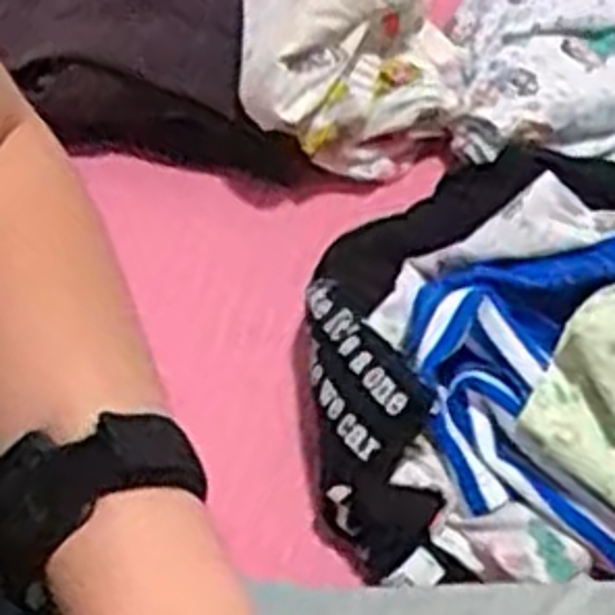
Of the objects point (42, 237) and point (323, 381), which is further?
point (323, 381)

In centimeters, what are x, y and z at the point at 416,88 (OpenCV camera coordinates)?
(7.2, -14.4, 82.7)

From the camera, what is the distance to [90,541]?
0.39m

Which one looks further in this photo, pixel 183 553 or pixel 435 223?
pixel 435 223

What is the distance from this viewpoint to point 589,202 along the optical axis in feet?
2.38

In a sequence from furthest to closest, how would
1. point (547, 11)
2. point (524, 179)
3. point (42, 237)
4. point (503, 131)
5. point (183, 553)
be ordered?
point (547, 11)
point (503, 131)
point (524, 179)
point (42, 237)
point (183, 553)

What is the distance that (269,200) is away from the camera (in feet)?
2.73

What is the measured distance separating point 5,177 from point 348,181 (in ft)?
1.36

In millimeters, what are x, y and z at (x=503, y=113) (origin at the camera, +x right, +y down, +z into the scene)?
(128, -127, 814)

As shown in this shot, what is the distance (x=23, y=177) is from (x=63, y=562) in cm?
13.5

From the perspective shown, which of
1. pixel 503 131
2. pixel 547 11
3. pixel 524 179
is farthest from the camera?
pixel 547 11

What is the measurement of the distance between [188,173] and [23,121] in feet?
1.32

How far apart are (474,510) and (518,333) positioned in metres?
0.10

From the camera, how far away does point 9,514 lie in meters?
0.41

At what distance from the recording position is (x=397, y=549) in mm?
642

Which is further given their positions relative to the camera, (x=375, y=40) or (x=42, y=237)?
(x=375, y=40)

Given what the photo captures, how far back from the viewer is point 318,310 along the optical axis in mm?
702

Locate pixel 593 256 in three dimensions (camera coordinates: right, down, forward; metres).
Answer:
(0.157, -0.028, 0.685)

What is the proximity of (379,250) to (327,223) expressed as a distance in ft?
0.34

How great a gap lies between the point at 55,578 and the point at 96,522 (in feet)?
0.07

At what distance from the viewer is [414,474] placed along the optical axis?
63.9 cm

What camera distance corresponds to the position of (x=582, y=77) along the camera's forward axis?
33.76 inches

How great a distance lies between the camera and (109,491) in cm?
39.5
